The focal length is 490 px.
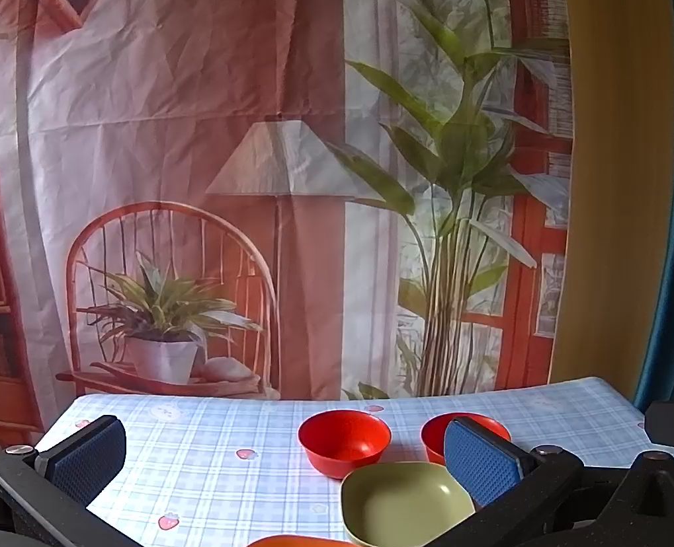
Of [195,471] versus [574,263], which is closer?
[195,471]

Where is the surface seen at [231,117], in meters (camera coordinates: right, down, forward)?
(-0.169, -0.261, 0.781)

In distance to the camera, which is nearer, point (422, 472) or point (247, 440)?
point (422, 472)

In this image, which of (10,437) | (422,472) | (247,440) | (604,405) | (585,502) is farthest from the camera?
(10,437)

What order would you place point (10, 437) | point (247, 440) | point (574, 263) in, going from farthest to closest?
point (10, 437), point (574, 263), point (247, 440)

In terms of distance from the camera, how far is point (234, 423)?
2.377ft

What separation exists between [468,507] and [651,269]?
0.67 metres

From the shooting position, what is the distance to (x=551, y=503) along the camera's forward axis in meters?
0.08

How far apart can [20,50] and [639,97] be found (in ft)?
3.97

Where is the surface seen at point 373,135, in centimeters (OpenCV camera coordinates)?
(6.1, -22.2, 77.9)

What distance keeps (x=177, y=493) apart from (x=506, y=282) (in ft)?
2.06

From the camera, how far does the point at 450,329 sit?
0.87 m

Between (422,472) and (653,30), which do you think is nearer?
(422,472)

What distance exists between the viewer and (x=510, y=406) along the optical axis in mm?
775

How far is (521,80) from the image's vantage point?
74.3 cm

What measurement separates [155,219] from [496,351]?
0.66 m

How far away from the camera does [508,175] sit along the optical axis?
0.79m

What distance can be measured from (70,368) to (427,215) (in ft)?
2.63

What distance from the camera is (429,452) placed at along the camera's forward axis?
1.995 feet

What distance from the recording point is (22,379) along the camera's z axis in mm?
973

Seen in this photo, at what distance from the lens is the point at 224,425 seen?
71.8cm

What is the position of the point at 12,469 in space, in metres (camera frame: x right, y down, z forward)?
(-0.062, 0.038, 0.075)

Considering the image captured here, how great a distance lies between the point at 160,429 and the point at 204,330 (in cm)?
23.8
